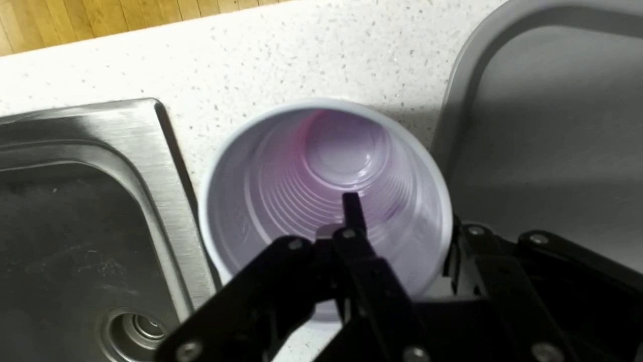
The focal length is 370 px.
[request] I need to know: is the spot at pixel (x=205, y=283) over 0.23 metres from the camera?
[reply] yes
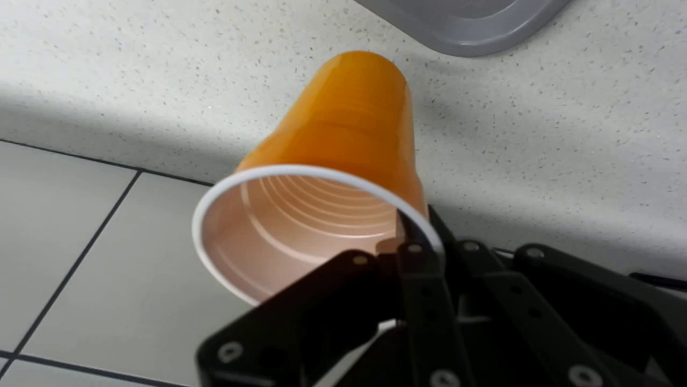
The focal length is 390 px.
[request] I need to know: is the spot at pixel (x=672, y=331) over 0.2 metres from the camera?
[reply] no
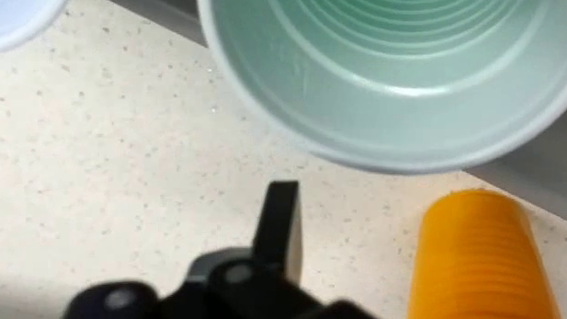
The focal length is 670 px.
[request] I need to know: is the spot at pixel (x=455, y=182) over 0.6 metres from the camera?
[reply] no
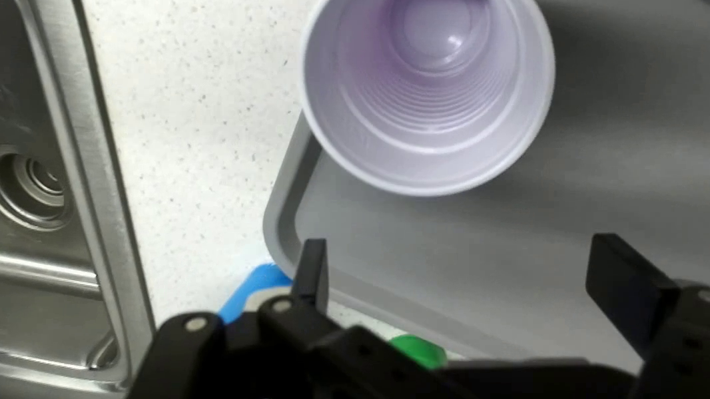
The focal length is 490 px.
[request] I need to know: is the spot at pixel (x=331, y=292) over 0.2 metres from the camera?
[reply] yes
